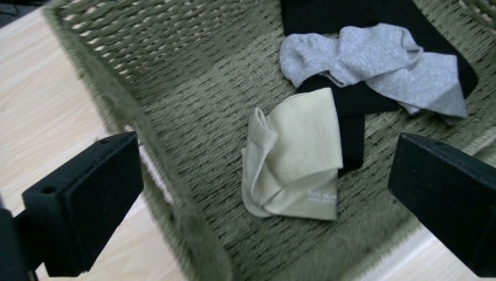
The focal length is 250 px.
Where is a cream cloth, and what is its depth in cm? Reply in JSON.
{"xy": [291, 151], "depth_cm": 22.5}
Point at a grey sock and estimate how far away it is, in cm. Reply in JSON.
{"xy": [374, 55], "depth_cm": 25.6}
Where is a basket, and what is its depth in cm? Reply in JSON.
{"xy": [174, 59], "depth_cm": 29.7}
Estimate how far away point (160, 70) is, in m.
0.293
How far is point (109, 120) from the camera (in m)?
0.160
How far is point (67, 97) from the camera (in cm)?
29.8
